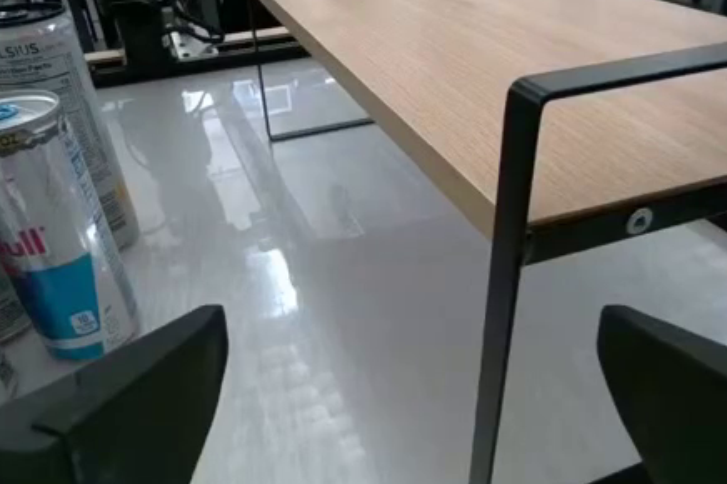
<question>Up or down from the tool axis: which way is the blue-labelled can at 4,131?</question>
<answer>up</answer>
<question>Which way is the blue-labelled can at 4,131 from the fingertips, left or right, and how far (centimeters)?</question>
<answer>16.0 left</answer>
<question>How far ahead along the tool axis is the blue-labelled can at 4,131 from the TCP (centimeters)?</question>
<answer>12.8</answer>
